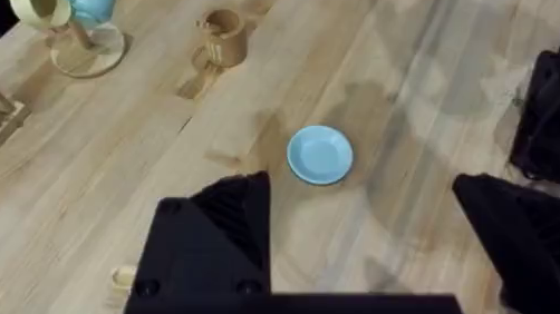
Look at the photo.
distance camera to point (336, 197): 479 mm.
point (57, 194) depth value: 470 mm.
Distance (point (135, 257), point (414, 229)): 311 mm.
